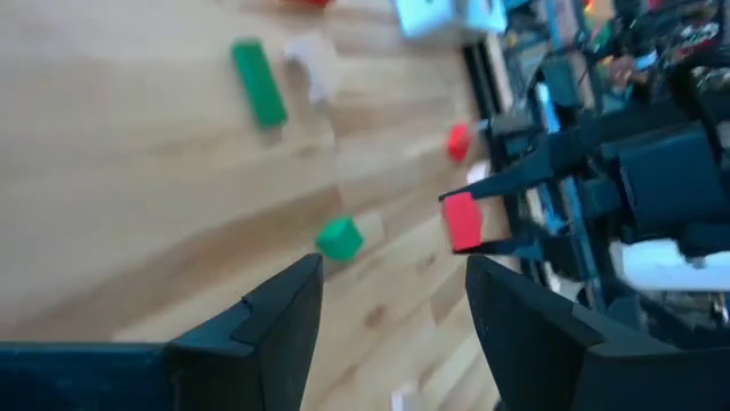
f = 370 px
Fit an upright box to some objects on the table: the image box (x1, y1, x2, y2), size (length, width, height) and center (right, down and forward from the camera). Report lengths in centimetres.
- white plastic piece: [284, 31, 340, 104]; [8.8, 5.7, 3.1]; [-5.3, -15.0, 37.6] cm

